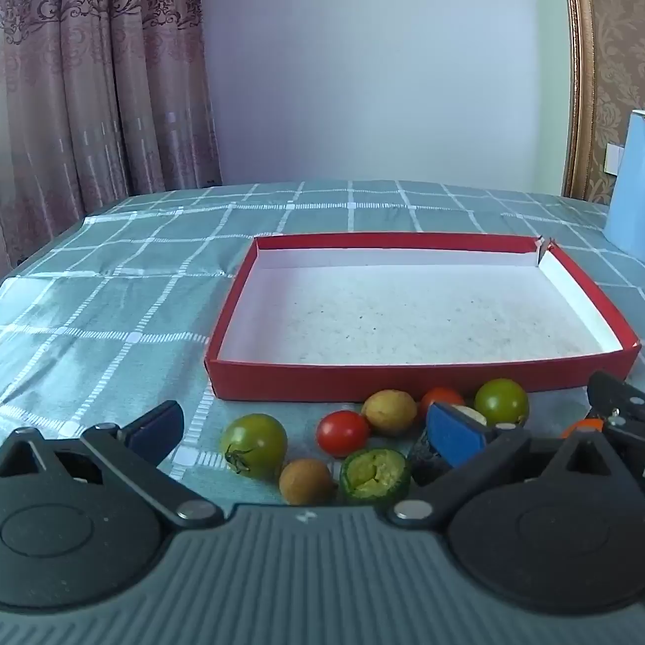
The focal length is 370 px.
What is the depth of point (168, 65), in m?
1.002
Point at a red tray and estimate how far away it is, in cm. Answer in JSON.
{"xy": [325, 316], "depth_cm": 30.6}
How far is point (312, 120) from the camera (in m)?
1.148
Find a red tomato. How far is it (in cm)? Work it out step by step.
Position in the image: (342, 433)
Edge pixels: (318, 444), (366, 420)
Size in the image = sqrt((366 - 318)^2 + (444 - 420)^2) = 54 px
Physical size ≈ 2.9 cm
Depth = focal length * physical size / size in the image = 370 * 2.9 / 54 = 19.9 cm
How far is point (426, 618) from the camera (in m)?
0.035
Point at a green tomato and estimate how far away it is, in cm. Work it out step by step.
Position in the image: (254, 444)
Edge pixels: (221, 436), (285, 453)
Size in the image = sqrt((285 - 221)^2 + (453 - 436)^2) = 66 px
Physical size ≈ 3.4 cm
Depth = focal length * physical size / size in the image = 370 * 3.4 / 66 = 19.1 cm
